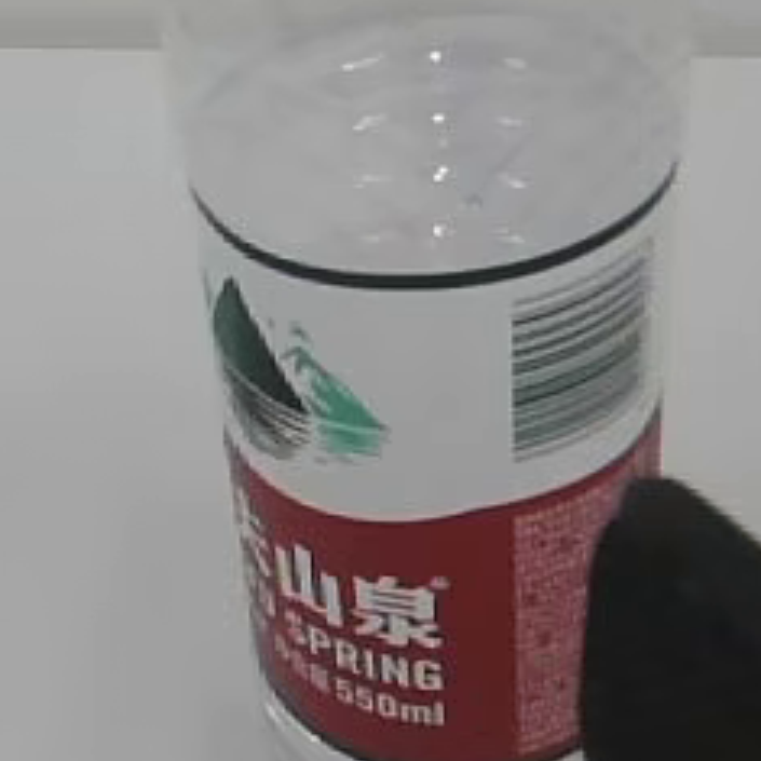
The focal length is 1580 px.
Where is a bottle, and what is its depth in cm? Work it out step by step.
Position in the image: (425, 46)
Endpoints: (191, 181), (663, 204)
Apparent size = sqrt((663 - 191)^2 + (204 - 181)^2) = 473 px
Physical size: about 5.6 cm
Depth = focal length * physical size / apparent size = 1580 * 5.6 / 473 = 18.7 cm
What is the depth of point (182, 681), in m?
0.29
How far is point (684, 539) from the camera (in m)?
0.10
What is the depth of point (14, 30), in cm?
52.0
